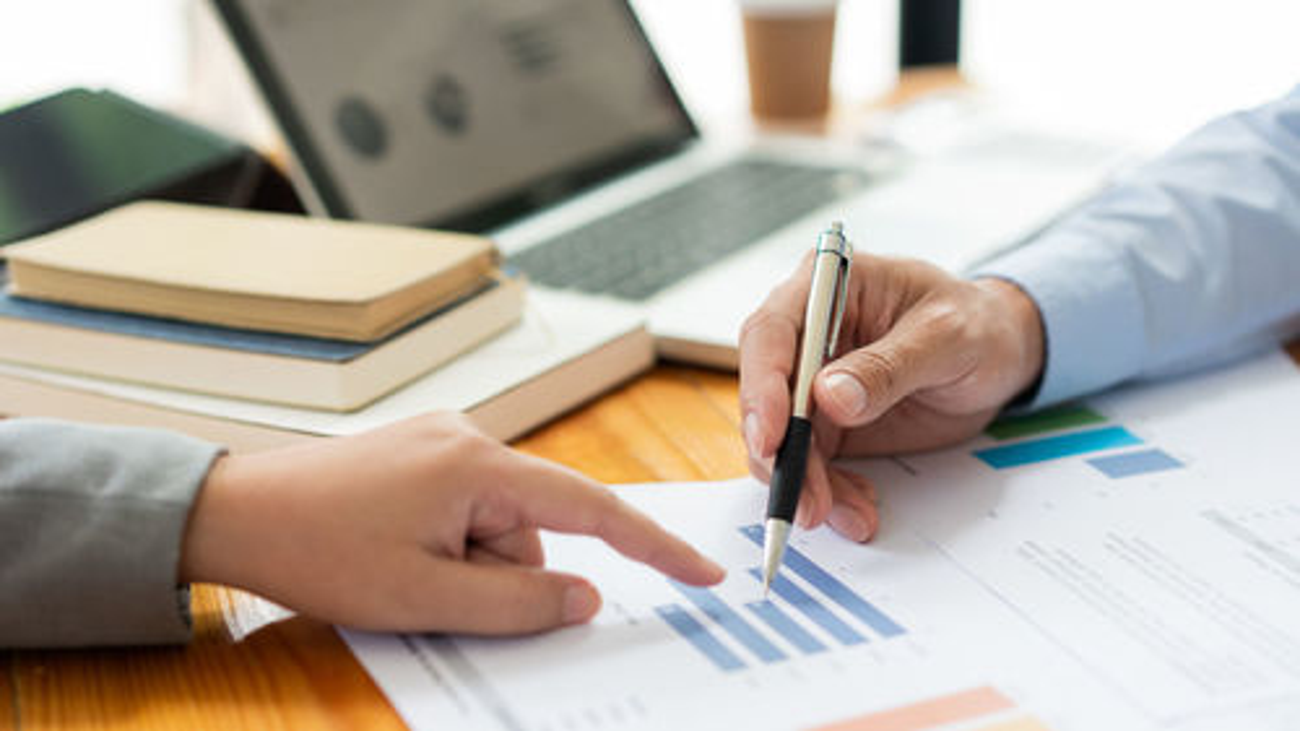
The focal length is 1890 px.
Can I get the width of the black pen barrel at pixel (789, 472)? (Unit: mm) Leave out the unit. 11
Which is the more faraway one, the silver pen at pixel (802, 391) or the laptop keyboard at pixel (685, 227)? laptop keyboard
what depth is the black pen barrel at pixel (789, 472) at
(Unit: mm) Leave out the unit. 667
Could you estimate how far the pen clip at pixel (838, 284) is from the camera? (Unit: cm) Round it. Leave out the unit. 72
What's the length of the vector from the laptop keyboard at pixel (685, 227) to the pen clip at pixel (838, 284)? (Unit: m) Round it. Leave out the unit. 0.28
